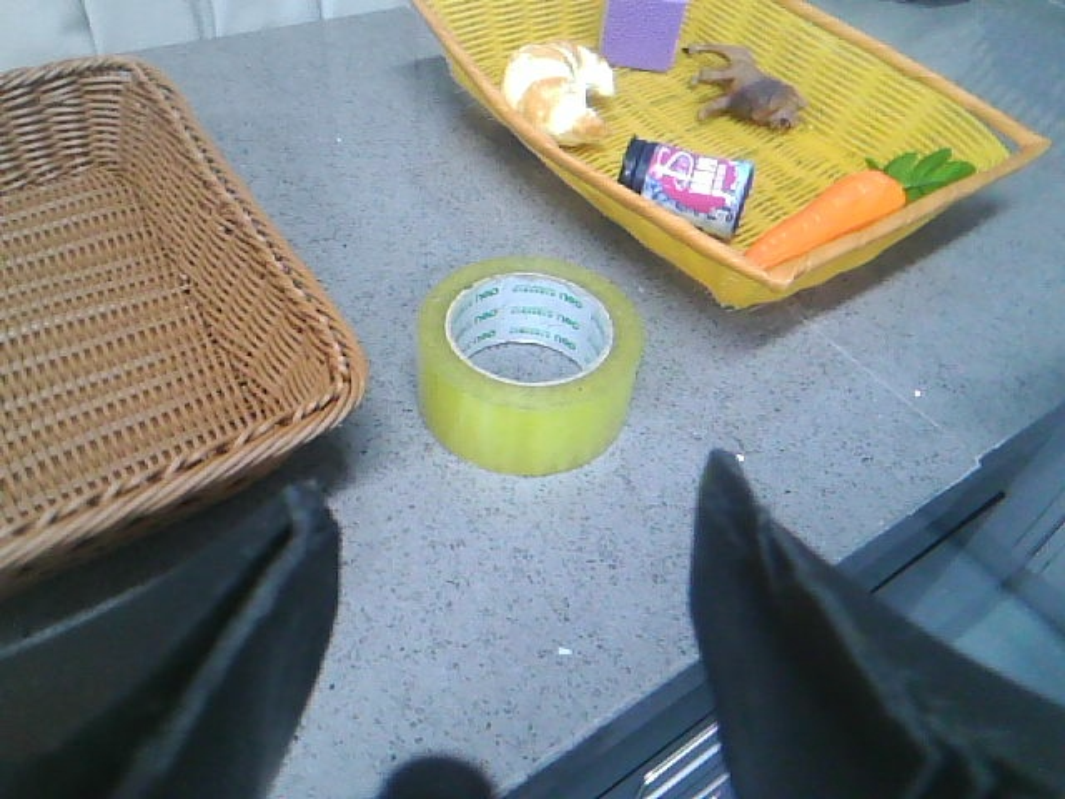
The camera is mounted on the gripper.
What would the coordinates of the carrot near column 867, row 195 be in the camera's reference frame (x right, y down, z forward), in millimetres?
(204, -102, 503)

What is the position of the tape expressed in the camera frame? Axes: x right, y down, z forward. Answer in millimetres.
(-10, 28, 366)

